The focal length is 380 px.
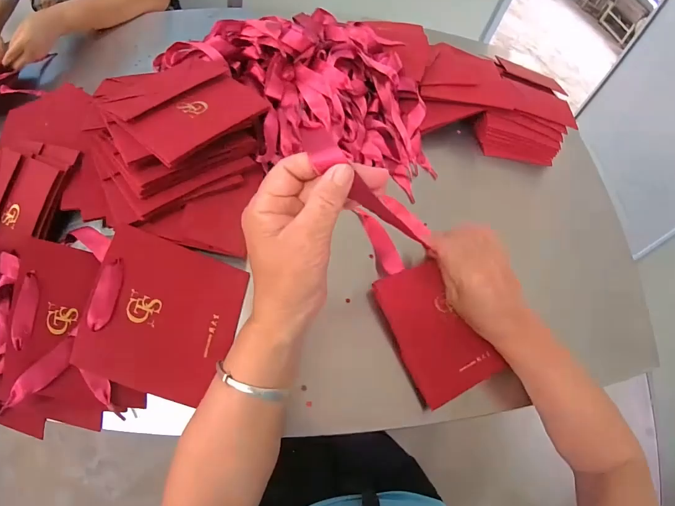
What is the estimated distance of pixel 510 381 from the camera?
373 mm

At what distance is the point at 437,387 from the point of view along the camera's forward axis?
1.149ft

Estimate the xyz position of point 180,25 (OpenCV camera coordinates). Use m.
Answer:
(-0.333, -0.488, 0.656)

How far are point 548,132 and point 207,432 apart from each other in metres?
0.615

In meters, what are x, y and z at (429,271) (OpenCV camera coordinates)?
(0.097, 0.020, 0.395)

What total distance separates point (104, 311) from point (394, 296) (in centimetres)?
27.7

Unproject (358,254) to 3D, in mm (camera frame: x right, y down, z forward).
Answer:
(23, 2, 415)

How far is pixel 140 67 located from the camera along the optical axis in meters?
0.634

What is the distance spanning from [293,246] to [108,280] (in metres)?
0.185

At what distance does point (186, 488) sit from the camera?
9.37 inches

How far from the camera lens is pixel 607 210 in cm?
53.9

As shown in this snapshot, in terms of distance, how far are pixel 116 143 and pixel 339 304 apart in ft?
0.920

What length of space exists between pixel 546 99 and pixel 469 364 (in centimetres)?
47.1

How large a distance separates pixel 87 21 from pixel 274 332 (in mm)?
708

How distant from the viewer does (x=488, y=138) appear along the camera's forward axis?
0.515 m

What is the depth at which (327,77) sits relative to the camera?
0.416m

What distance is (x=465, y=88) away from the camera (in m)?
0.503

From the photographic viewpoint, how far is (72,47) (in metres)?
0.518
